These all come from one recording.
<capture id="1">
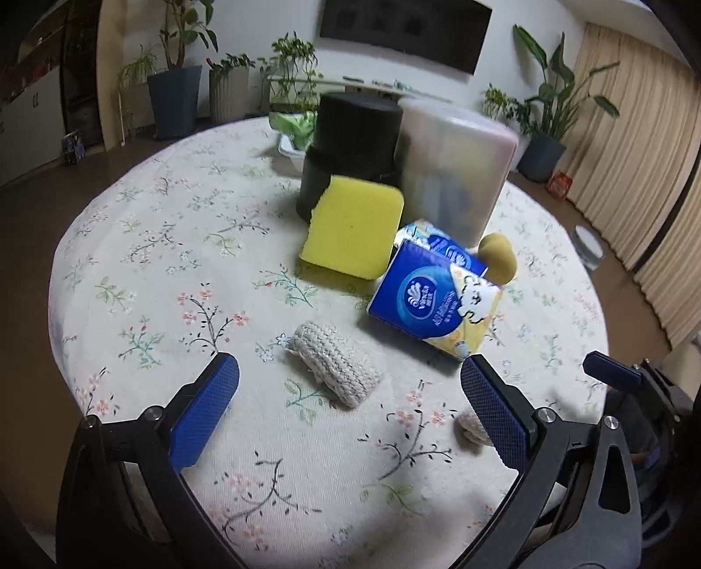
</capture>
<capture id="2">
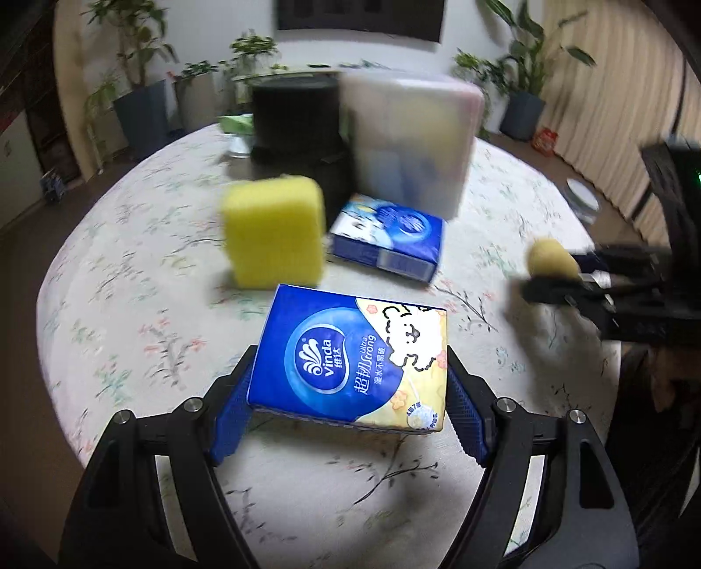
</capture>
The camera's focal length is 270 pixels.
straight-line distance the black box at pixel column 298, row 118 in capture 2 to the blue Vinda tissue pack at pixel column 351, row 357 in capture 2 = 15 cm
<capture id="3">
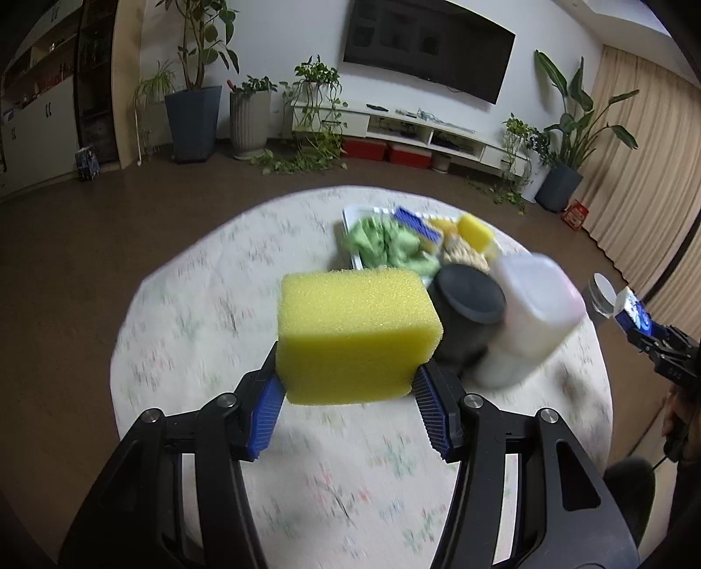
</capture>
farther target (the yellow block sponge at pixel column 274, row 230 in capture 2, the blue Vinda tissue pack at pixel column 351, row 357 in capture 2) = the yellow block sponge
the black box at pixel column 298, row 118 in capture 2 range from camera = 15 cm
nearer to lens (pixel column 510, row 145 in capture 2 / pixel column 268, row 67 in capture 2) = pixel column 268, row 67 in capture 2
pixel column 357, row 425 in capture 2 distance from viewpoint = 7 cm
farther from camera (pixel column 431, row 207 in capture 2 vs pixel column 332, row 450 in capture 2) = pixel column 431, row 207 in capture 2
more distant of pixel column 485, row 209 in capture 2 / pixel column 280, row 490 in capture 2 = pixel column 485, row 209 in capture 2
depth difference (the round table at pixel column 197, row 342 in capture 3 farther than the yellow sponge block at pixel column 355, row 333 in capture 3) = 15 cm
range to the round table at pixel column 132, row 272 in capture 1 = 16 cm
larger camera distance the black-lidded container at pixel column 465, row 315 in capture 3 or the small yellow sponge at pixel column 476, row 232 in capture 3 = the small yellow sponge
